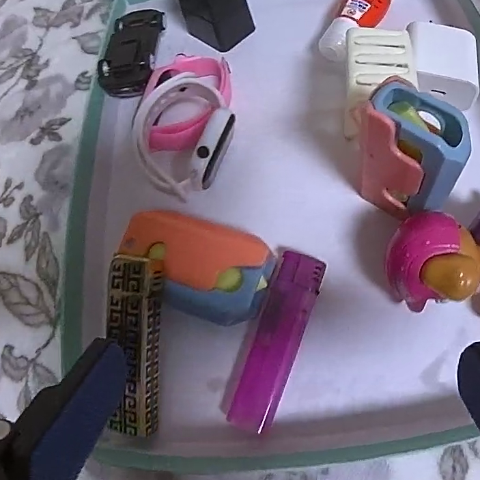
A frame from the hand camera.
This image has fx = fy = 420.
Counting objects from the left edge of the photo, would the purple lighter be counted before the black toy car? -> No.
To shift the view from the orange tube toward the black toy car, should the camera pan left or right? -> Left.
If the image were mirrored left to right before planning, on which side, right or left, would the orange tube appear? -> Left.
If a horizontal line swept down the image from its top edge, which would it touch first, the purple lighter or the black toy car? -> The black toy car.
